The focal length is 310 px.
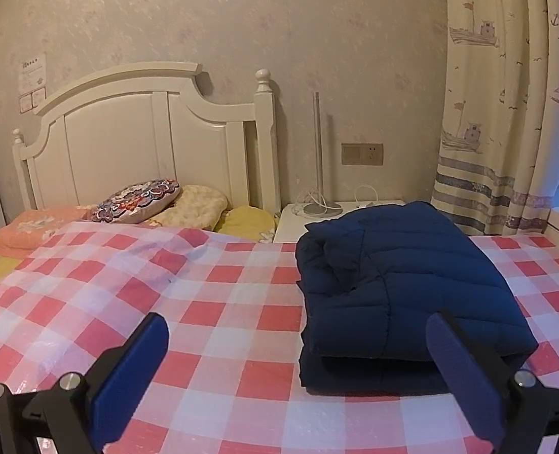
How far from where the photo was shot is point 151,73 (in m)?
1.140

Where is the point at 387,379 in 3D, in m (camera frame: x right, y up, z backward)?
(0.105, -0.152, -0.271)

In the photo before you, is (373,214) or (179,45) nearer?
(373,214)

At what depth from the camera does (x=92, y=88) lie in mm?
1173

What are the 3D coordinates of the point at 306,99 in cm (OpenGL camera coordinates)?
(10.6, 51.6, -118.5)

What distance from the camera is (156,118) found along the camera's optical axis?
122.2 cm

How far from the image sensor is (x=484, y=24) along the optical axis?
27.76 inches

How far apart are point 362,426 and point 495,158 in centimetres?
86.1

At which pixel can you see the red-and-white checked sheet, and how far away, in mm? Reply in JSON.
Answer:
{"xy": [208, 400], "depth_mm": 293}

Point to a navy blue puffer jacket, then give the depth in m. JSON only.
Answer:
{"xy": [406, 289], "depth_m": 0.267}

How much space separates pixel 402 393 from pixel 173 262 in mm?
439

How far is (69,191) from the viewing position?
139.5 cm

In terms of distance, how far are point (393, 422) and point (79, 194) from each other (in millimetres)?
1674

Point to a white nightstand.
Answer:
[330, 218]

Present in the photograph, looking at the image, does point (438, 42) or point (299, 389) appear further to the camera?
point (438, 42)

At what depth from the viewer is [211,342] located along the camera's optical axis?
380 mm

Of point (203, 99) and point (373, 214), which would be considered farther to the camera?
point (203, 99)

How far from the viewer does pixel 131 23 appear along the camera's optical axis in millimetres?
1104

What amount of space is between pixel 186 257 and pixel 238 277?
12.3cm

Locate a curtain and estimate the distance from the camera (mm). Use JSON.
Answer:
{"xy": [502, 96], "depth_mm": 700}

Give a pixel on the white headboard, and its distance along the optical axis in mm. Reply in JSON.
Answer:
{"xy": [147, 137], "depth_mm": 1257}

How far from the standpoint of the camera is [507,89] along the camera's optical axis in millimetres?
632
